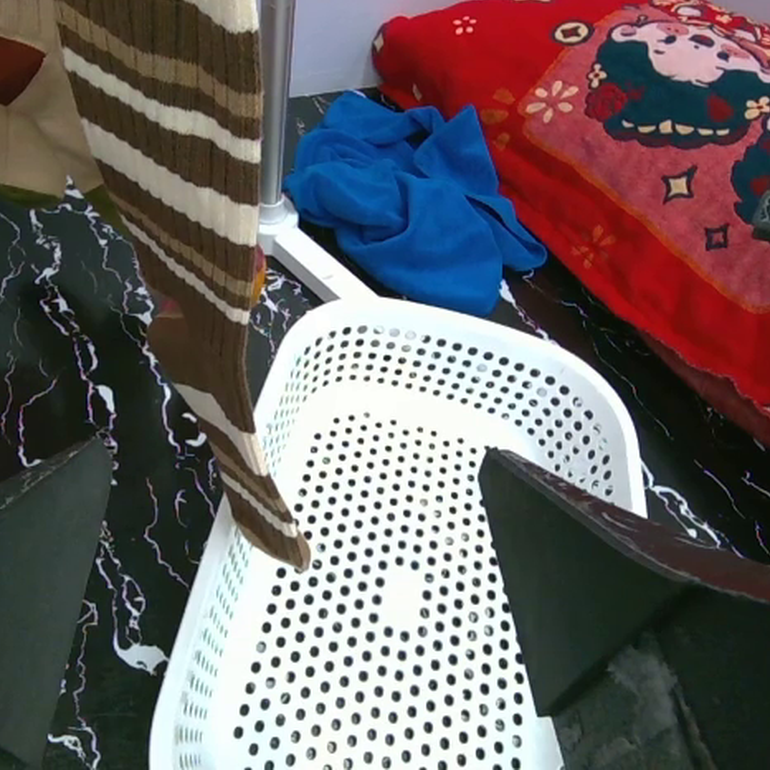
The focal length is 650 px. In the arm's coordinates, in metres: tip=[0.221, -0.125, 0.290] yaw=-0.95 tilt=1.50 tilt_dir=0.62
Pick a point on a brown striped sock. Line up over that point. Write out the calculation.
Brown striped sock: at (162, 50)
Going straight down, the gripper lands at: (241, 696)
Error right in the picture ≈ -0.040 m
Error up in the picture ≈ 0.087 m
Picture right, in the arm's axes = (cos(yaw), sin(yaw)) = (cos(-0.95), sin(-0.95)) = (0.582, -0.813)
Picture up, in the arm's axes = (-sin(yaw), cos(yaw)) = (0.813, 0.582)
Move = error right · picture right + error up · picture up = -0.040 · (0.582, -0.813) + 0.087 · (0.813, 0.582) = (0.047, 0.083) m
Goal = tip + move = (0.221, -0.125) + (0.047, 0.083) = (0.268, -0.042) m
Distance to move = √(0.047² + 0.083²) = 0.095 m
Lined up before moving (within 0.02 m)? 0.095 ≥ 0.02, so no
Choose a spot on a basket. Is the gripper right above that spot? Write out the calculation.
Basket: at (375, 658)
Going straight down, the gripper lands at: (241, 696)
Error right in the picture ≈ 0.081 m
Error up in the picture ≈ 0.024 m
Picture right, in the arm's axes = (cos(yaw), sin(yaw)) = (cos(-0.95), sin(-0.95)) = (0.582, -0.813)
Picture up, in the arm's axes = (-sin(yaw), cos(yaw)) = (0.813, 0.582)
Move = error right · picture right + error up · picture up = 0.081 · (0.582, -0.813) + 0.024 · (0.813, 0.582) = (0.067, -0.052) m
Goal = tip + move = (0.221, -0.125) + (0.067, -0.052) = (0.288, -0.177) m
Distance to move = √(0.067² + (-0.052)²) = 0.085 m
Lined up (within 0.02 m)? 0.085 ≥ 0.02, so no
